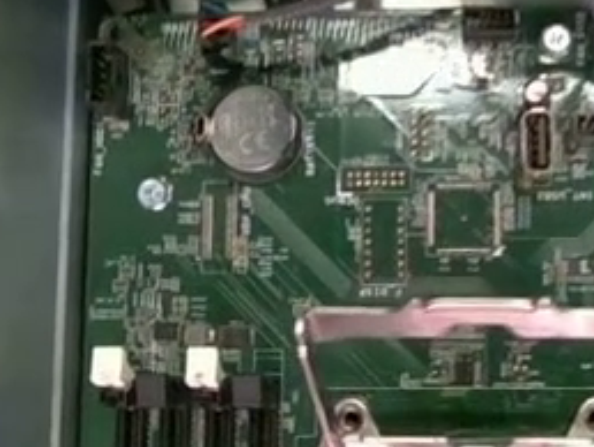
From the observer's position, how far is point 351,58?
0.714 ft

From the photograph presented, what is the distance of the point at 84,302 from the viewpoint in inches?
8.81

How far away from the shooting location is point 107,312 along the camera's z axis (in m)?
0.220

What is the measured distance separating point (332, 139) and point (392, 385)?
2.32 inches

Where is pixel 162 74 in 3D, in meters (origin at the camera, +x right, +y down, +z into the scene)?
(-0.031, -0.035, 0.226)

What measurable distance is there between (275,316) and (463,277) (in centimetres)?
4.4

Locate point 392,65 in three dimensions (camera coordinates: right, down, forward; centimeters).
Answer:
(2.3, -3.7, 21.6)

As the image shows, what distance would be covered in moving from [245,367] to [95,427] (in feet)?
0.119

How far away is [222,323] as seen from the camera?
8.47 inches

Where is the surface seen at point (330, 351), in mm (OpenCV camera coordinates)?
(8, 29, 206)

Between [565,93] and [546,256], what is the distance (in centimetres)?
3.8

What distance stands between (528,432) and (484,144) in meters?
0.067

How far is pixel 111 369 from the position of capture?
19.9 centimetres

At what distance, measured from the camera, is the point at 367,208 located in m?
0.212

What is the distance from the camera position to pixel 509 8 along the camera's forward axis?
8.19 inches

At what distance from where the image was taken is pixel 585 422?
0.196 meters

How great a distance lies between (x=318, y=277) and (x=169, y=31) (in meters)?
0.070

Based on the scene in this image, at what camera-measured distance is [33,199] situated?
20.6 cm
